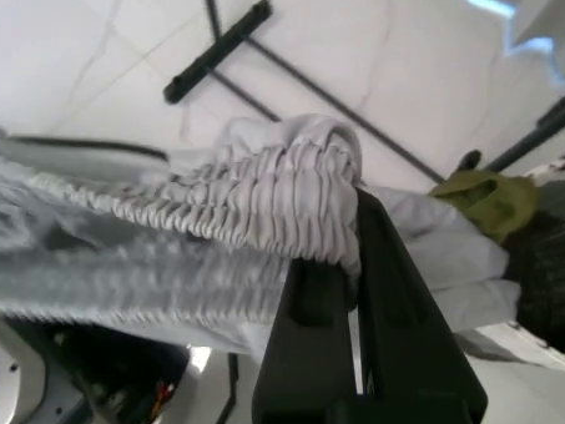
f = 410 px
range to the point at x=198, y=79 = 1.085 metres
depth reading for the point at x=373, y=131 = 1.062 metres
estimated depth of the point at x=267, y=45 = 1.136 metres
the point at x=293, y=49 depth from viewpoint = 1.134 metres
